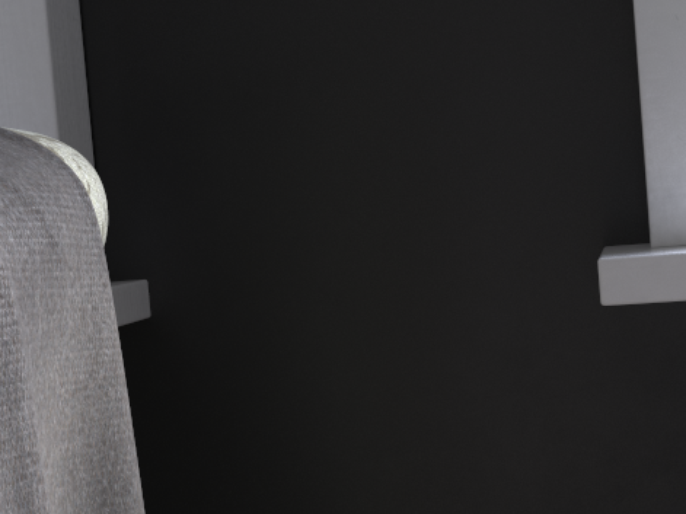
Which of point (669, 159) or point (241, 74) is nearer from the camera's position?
point (669, 159)

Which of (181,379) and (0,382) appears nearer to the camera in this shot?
(0,382)

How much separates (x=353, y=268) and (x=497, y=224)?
0.25 m

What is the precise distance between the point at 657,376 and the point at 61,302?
3.95 ft

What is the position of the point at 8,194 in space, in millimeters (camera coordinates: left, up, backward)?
(282, 53, -1101)

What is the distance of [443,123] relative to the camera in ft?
6.95

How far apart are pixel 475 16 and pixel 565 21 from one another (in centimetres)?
15

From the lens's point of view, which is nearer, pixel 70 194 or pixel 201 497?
pixel 70 194

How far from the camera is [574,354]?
2.10 meters

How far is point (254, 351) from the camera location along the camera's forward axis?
87.3 inches

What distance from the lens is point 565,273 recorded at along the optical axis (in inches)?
82.3

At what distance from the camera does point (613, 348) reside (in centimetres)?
208

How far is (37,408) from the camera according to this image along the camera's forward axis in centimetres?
108

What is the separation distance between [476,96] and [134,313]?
68cm

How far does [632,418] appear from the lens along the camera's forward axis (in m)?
2.08

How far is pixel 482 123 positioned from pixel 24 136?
1.03m

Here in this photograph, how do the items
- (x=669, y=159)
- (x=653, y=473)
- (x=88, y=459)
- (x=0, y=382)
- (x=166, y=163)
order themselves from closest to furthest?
(x=0, y=382), (x=88, y=459), (x=669, y=159), (x=653, y=473), (x=166, y=163)

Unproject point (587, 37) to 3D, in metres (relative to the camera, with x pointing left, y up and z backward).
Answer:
(-0.39, 0.35, -2.06)

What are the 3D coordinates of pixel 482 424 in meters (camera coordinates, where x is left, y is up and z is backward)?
(-0.23, -0.28, -2.14)

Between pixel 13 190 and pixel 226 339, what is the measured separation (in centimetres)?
114

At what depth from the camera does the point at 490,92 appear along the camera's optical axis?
2098 mm

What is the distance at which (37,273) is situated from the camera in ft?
3.58

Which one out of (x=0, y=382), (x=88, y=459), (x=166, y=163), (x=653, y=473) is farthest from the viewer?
(x=166, y=163)
